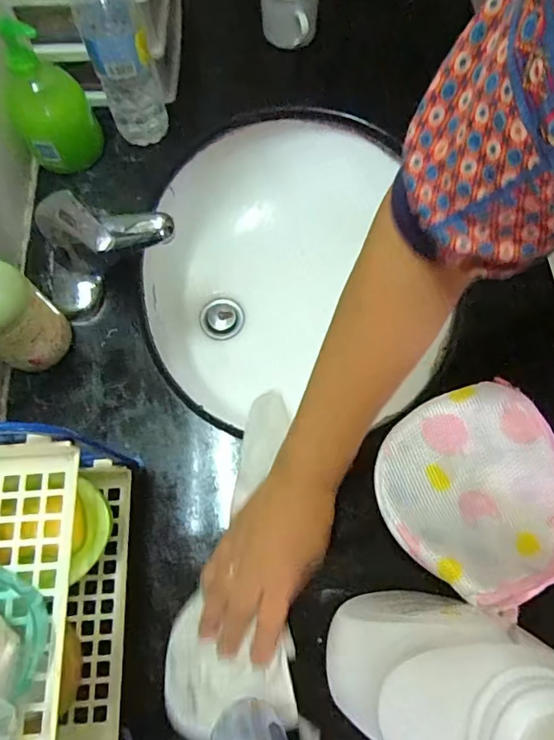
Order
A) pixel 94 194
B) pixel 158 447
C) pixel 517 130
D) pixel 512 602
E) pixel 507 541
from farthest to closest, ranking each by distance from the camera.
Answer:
pixel 94 194 → pixel 158 447 → pixel 507 541 → pixel 512 602 → pixel 517 130

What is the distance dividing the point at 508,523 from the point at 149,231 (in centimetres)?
43.9

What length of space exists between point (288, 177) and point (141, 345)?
0.326 metres

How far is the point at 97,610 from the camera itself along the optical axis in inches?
17.13

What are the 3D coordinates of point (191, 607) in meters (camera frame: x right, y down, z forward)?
(-0.071, 0.197, 0.437)

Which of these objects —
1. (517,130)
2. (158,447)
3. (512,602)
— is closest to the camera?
(517,130)

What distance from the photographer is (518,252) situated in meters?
0.301

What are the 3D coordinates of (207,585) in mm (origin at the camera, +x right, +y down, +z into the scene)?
(-58, 179, 436)

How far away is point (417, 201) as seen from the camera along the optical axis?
299 mm

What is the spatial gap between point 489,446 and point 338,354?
191 millimetres

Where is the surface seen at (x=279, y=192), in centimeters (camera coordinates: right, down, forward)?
(0.4, -25.4, 69.9)

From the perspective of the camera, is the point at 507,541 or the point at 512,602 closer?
the point at 512,602

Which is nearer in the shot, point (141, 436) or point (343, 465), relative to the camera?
point (343, 465)

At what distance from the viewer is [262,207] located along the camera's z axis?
709 millimetres

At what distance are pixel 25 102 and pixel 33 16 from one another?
92 mm

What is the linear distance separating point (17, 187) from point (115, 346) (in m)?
0.244

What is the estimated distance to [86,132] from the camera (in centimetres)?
58.2

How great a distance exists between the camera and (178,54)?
24.80 inches

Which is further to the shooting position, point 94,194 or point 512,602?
point 94,194

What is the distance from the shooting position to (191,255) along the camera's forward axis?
0.718m

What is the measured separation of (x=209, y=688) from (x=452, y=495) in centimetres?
26.2

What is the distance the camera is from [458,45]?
0.859 ft

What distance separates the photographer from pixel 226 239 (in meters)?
0.723
